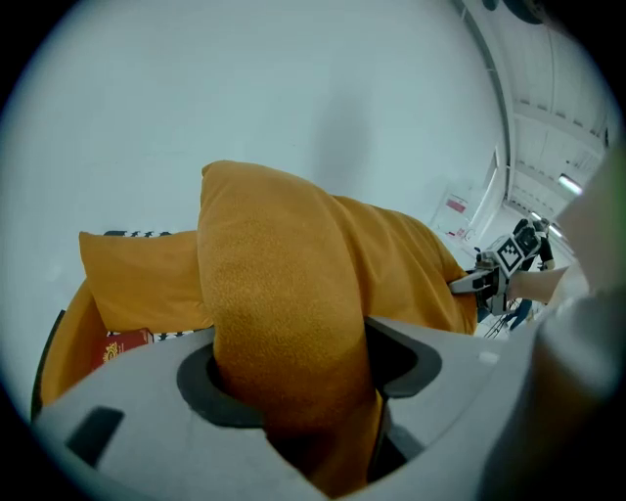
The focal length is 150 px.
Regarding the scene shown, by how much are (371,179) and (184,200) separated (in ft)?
2.647

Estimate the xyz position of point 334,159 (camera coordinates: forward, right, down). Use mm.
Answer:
(559, 84, -373)

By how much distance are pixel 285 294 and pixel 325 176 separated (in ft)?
2.034

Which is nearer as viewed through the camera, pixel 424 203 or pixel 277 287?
pixel 277 287

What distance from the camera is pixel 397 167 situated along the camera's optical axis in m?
0.690

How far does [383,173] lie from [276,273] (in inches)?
32.58

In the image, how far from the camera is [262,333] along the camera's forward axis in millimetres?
55

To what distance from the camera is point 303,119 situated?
1.427 ft

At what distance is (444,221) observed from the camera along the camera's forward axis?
0.968 meters

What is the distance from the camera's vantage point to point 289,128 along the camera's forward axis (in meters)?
0.436

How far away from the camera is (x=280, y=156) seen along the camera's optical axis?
0.479 meters

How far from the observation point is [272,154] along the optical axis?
0.465m

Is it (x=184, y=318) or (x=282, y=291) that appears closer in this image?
(x=282, y=291)

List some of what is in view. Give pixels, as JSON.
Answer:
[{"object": "orange fabric", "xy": [285, 324]}]

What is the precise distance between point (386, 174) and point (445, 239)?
76.8cm

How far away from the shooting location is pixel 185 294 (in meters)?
0.391

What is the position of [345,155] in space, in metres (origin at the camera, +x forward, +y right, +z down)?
(0.565, 0.137, -0.400)

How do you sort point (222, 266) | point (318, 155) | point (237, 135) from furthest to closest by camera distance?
point (318, 155) → point (237, 135) → point (222, 266)
